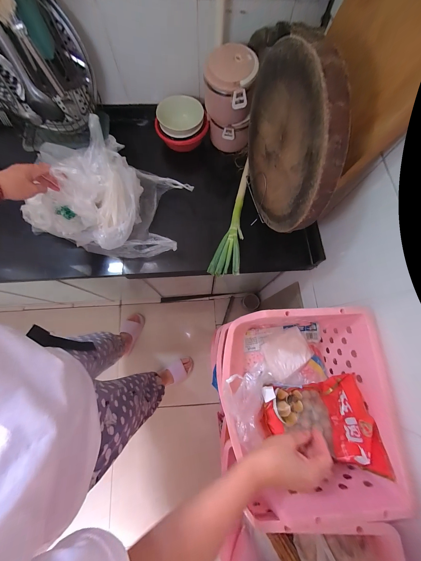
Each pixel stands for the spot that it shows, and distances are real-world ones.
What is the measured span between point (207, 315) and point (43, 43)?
1.841 m

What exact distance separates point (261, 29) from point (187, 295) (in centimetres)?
108.5

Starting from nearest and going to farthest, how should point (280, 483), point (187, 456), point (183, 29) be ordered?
point (280, 483) < point (183, 29) < point (187, 456)

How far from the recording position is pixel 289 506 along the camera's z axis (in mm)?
356

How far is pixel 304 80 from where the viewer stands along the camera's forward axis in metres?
0.342

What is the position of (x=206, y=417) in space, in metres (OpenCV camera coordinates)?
(-0.021, 0.738, 1.090)

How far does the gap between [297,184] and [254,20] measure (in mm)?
530

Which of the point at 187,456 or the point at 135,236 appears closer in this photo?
the point at 135,236

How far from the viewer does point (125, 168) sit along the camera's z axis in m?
0.539

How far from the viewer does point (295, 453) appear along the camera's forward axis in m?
0.315

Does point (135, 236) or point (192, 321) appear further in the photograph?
point (192, 321)

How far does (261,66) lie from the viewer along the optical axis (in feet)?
1.573

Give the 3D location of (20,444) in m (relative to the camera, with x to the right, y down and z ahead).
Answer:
(-0.183, 0.158, 0.196)

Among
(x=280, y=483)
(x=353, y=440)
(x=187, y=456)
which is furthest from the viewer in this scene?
(x=187, y=456)

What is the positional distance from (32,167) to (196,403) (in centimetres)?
120.3

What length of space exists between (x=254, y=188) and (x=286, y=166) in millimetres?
185

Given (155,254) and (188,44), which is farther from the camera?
(188,44)

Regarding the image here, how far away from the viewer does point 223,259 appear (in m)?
0.609

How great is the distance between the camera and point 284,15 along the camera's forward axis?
545 mm

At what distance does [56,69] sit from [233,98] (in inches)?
17.37

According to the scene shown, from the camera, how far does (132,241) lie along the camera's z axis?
1.918 feet

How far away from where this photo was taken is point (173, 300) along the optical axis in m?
1.305

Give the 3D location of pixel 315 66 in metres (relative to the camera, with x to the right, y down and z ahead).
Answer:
(0.155, -0.314, 0.298)
